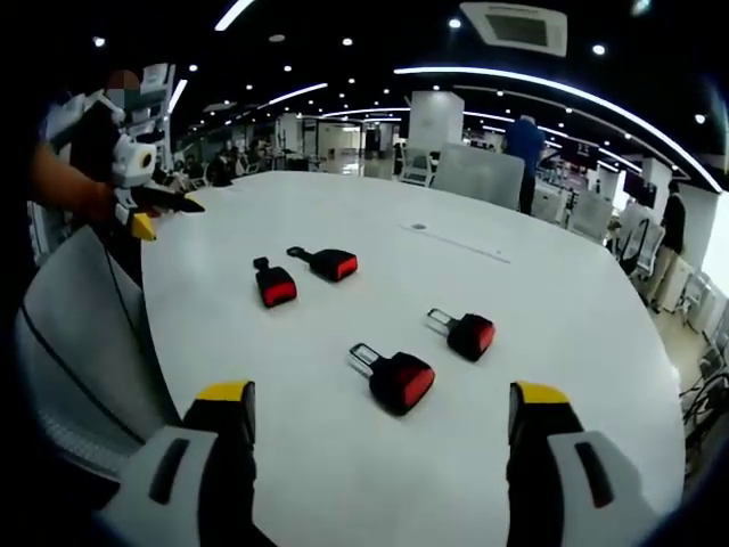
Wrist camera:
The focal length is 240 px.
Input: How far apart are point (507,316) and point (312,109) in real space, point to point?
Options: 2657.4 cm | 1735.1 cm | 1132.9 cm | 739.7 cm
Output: 739.7 cm
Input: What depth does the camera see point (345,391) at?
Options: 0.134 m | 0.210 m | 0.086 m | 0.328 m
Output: 0.210 m
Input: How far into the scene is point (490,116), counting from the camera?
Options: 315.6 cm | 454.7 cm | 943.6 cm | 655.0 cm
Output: 454.7 cm
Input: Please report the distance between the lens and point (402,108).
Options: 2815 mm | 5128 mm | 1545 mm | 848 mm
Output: 5128 mm
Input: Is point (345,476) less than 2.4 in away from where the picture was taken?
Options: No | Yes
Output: No
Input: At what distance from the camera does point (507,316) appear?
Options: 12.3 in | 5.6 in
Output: 12.3 in
